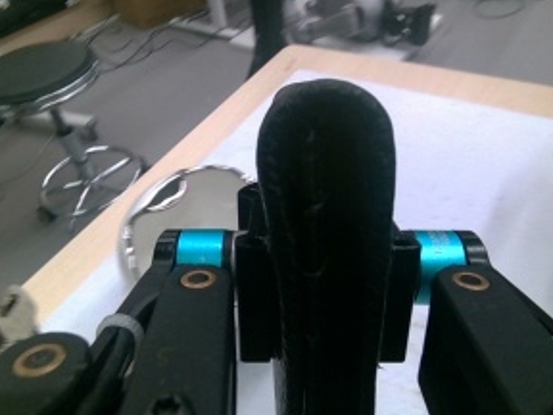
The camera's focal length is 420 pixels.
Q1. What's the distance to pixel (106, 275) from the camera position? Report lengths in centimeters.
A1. 41.2 centimetres

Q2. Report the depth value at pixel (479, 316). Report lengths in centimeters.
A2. 6.7 centimetres

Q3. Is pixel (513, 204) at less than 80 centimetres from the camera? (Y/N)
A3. Y

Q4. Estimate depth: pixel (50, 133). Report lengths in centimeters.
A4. 176.3 centimetres

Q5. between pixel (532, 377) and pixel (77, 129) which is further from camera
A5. pixel (77, 129)

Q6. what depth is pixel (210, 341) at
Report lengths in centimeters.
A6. 6.2 centimetres

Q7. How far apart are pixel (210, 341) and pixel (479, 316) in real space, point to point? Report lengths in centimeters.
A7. 4.3 centimetres

